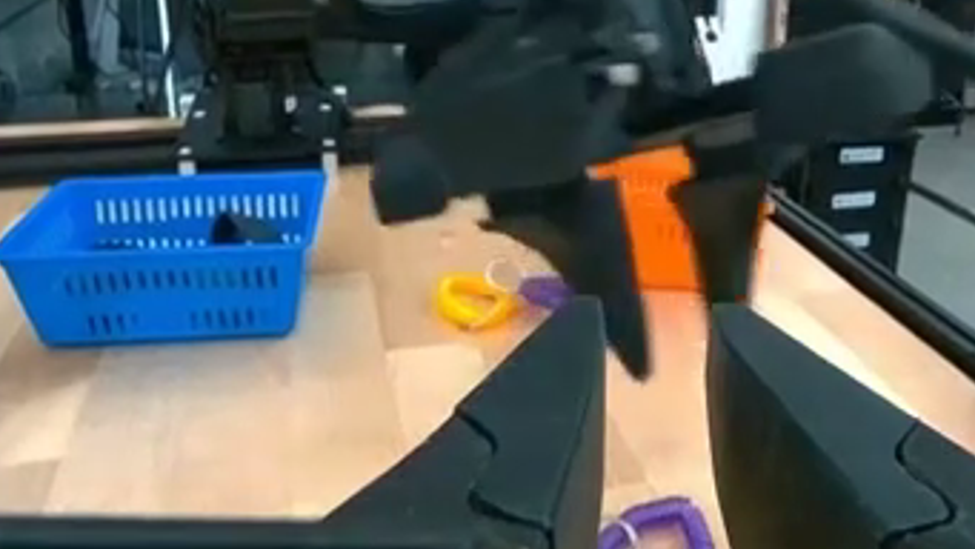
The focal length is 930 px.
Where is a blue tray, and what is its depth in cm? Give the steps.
Location: (124, 278)
Edges: (1, 265), (307, 253)
Apparent span = sqrt((307 - 1)^2 + (265 - 253)^2) = 306 px
Physical span ≈ 14.2 cm
Distance = focal length * physical span / apparent span = 930 * 14.2 / 306 = 43.2 cm
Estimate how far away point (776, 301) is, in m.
0.514
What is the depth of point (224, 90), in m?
0.717
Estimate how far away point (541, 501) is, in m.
0.062
